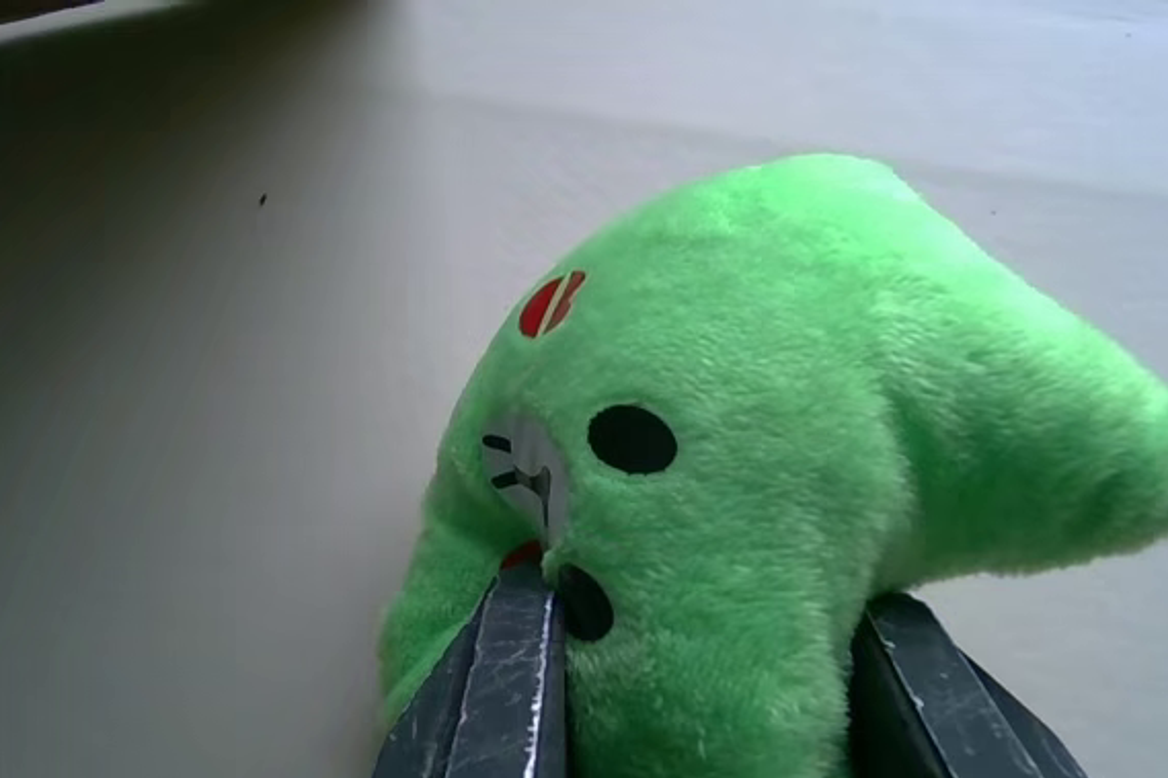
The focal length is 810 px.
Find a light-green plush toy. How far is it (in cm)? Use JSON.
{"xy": [795, 473], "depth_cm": 7.3}
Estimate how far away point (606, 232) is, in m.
0.10
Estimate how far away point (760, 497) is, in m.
0.07
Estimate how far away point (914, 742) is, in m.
0.07
